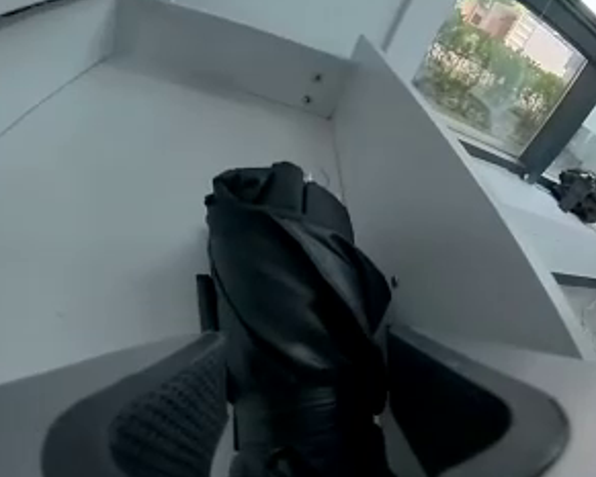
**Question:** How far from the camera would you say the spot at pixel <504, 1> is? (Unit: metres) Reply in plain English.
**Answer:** Measured from the camera, the spot at pixel <504, 1> is 0.70 metres away.

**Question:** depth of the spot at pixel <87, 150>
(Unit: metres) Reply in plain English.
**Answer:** In camera coordinates, the spot at pixel <87, 150> has a depth of 0.18 metres.

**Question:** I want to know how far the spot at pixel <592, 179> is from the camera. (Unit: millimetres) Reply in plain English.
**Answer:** The spot at pixel <592, 179> sits 1018 millimetres from the camera.

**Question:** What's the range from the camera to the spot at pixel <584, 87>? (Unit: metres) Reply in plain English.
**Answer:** In this image, the depth of the spot at pixel <584, 87> is roughly 0.86 metres.

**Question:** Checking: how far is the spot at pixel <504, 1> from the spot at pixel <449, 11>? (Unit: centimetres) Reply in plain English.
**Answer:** The spot at pixel <449, 11> lies at a distance from the spot at pixel <504, 1> of about 48 centimetres.

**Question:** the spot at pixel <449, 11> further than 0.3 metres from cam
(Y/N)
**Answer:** Y

